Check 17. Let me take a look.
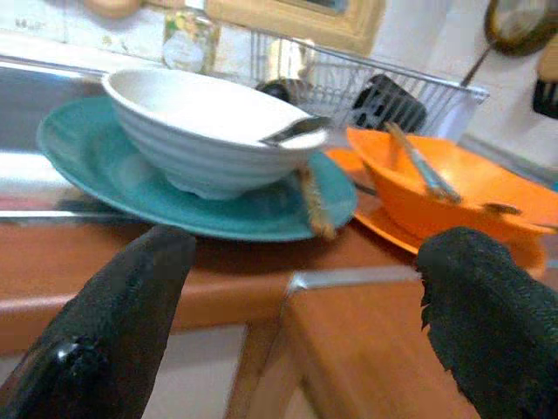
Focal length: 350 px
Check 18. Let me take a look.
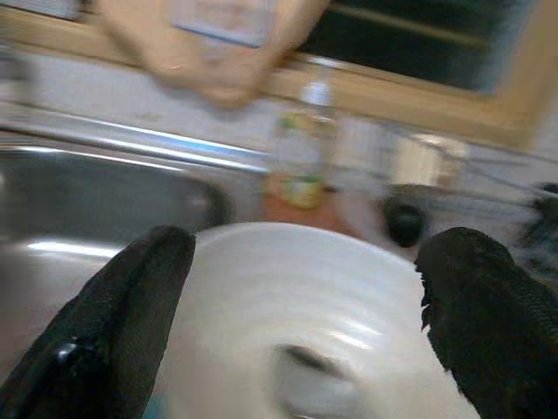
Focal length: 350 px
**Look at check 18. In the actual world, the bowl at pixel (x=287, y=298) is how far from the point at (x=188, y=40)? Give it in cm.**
I'd say 40.9 cm.

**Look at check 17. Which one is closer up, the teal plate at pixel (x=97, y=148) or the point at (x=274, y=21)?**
Going with the teal plate at pixel (x=97, y=148).

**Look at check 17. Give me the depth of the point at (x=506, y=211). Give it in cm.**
Close to 21.7 cm.

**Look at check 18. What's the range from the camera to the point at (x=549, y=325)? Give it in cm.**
Approximately 5.9 cm.

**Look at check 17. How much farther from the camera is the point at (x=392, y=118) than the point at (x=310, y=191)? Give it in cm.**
30.2 cm, approximately.

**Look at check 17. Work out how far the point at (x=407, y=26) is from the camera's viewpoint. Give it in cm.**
Around 74.4 cm.

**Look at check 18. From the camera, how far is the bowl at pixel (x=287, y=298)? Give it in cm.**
20.9 cm, roughly.

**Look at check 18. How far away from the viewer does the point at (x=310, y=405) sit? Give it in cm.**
16.6 cm, roughly.

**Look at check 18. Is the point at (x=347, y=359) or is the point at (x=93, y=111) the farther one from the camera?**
The point at (x=93, y=111).

